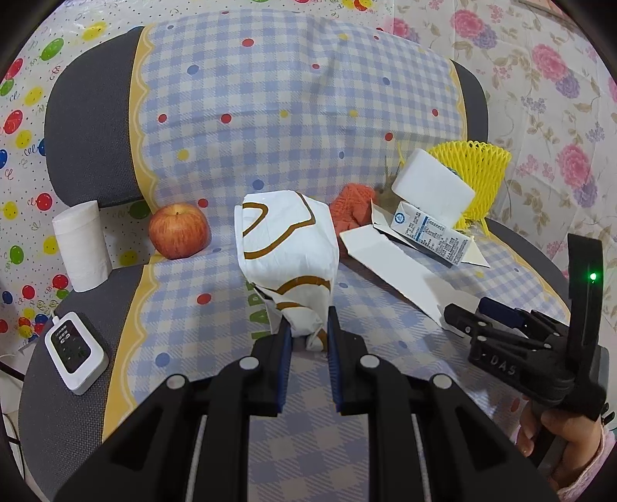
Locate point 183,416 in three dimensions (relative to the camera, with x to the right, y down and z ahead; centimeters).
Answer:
(-3.6, 4.6, 5.1)

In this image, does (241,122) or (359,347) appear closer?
(359,347)

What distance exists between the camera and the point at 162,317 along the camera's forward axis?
7.90 inches

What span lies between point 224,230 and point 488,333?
33.9 cm

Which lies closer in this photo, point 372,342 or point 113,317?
point 372,342

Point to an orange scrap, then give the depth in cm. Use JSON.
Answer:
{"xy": [353, 204], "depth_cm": 33.8}

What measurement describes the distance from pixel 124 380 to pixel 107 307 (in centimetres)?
10.7

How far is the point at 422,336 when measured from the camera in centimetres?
17.9

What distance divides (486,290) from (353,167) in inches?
10.26

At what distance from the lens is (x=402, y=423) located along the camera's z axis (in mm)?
48

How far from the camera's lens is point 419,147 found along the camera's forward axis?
34.9 cm

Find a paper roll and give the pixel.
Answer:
(81, 247)

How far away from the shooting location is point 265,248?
134 millimetres

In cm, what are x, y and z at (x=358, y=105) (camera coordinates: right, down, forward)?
(7.3, -22.5, 28.7)

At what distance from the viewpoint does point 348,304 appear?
0.204 m

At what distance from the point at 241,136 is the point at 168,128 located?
95 mm

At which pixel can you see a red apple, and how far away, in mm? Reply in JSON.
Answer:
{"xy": [179, 231], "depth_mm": 256}

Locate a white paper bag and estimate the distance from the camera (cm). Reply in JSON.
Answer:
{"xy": [287, 247], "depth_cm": 13.1}

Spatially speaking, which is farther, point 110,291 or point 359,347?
point 110,291

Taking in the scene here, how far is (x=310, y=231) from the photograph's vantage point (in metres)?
0.139

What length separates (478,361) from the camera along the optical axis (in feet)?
0.424
